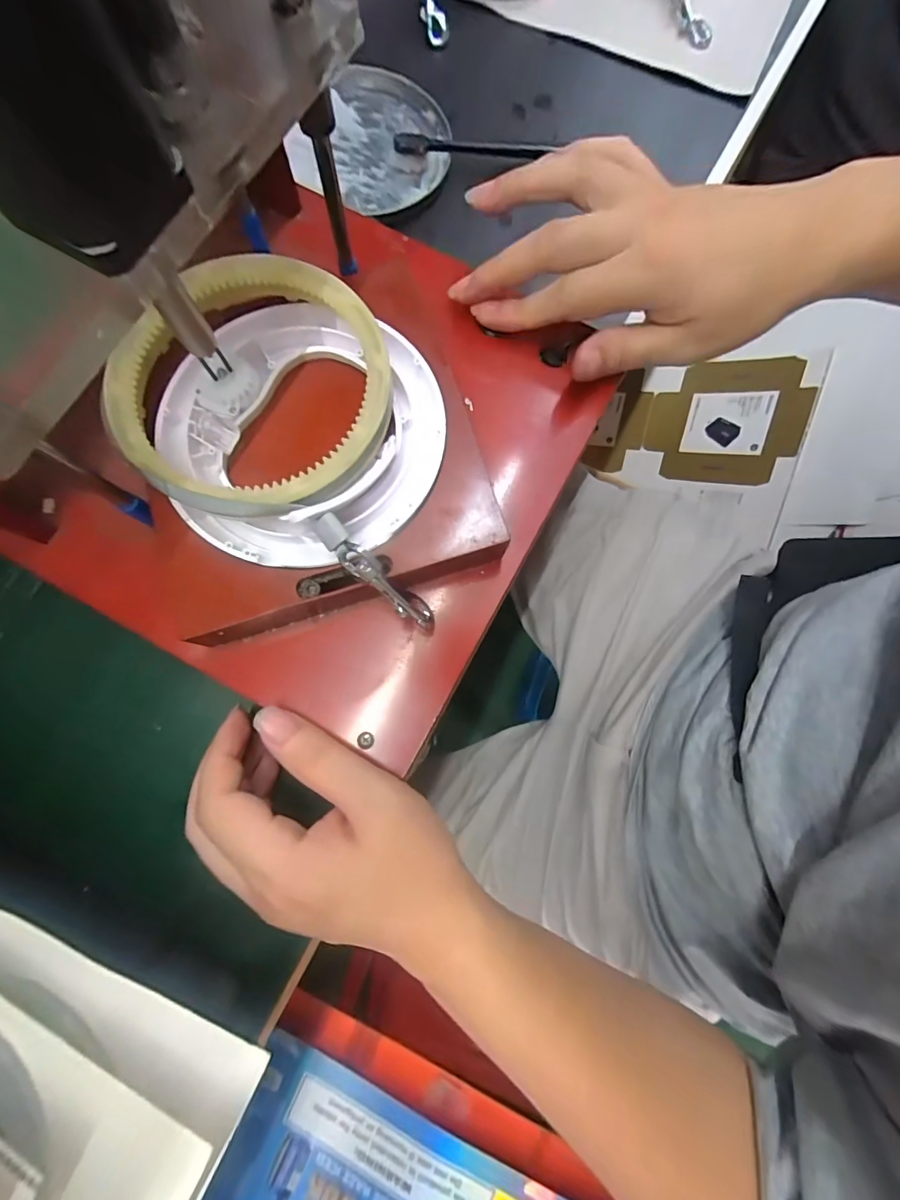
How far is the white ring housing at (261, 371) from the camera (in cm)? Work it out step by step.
Endpoints: (152, 436), (446, 436)
True size ≈ 13.8 cm
Apparent size = 446 - 152 = 294 px
Focal length ≈ 470 px
Depth = focal length · true size / apparent size = 470 · 13.8 / 294 = 22.1 cm
